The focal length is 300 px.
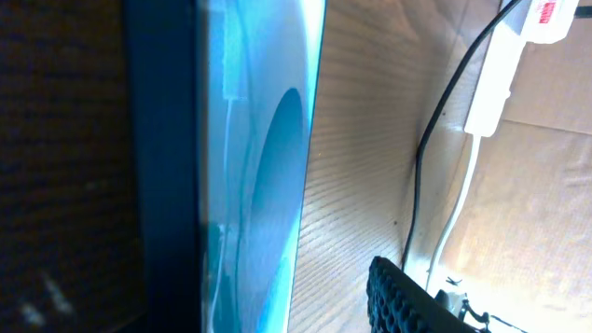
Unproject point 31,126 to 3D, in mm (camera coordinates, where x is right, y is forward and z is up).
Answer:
(-44, 50, 7)

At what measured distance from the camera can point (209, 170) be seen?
6.9 cm

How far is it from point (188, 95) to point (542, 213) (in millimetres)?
852

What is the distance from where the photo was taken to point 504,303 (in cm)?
74.9

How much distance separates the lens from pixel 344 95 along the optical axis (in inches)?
4.86

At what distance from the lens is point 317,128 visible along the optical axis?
11.5 cm

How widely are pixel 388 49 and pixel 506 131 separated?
0.734 metres

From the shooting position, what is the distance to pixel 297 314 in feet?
0.499

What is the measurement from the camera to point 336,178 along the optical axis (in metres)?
0.140

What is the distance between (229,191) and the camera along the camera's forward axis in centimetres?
7.7

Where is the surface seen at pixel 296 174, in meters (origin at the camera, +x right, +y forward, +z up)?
(0.000, 0.105, -0.003)

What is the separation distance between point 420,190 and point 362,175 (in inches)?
5.27

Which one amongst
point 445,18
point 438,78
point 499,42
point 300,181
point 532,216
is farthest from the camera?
point 532,216

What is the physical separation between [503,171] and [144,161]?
0.848 m

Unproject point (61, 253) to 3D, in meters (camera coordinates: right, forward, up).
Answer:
(-0.047, 0.060, -0.017)

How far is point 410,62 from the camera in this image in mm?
166

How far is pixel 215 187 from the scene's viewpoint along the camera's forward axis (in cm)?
7.2

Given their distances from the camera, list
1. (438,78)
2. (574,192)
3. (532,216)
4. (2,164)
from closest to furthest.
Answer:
(2,164), (438,78), (574,192), (532,216)

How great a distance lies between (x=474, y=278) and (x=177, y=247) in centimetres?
92.3

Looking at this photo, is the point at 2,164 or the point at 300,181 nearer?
the point at 2,164

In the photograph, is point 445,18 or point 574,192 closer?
point 445,18

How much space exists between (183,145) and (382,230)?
188mm

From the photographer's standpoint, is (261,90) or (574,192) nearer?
(261,90)
